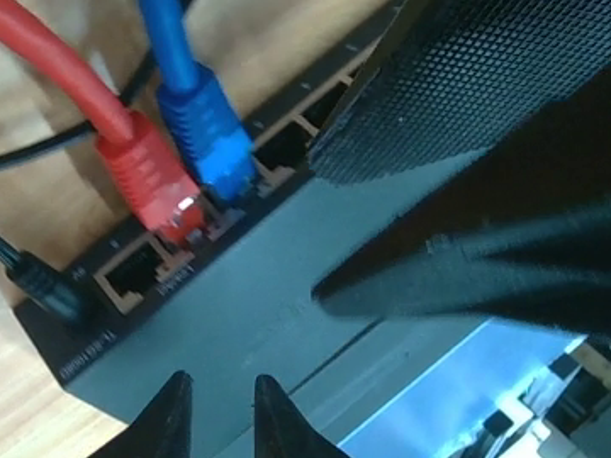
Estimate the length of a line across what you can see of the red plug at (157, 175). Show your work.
Real size: about 1.3 cm
Opposite edges: (125, 197), (179, 162)
Size in the image = sqrt((179 - 125)^2 + (197 - 162)^2) = 64 px
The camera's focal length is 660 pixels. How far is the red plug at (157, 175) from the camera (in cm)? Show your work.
Distance = focal length * real size / size in the image = 660 * 1.3 / 64 = 13.4 cm
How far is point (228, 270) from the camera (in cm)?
15.1
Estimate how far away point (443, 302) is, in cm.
11.0
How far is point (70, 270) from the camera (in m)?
0.154
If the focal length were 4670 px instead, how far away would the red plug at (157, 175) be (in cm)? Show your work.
Distance = focal length * real size / size in the image = 4670 * 1.3 / 64 = 94.9 cm
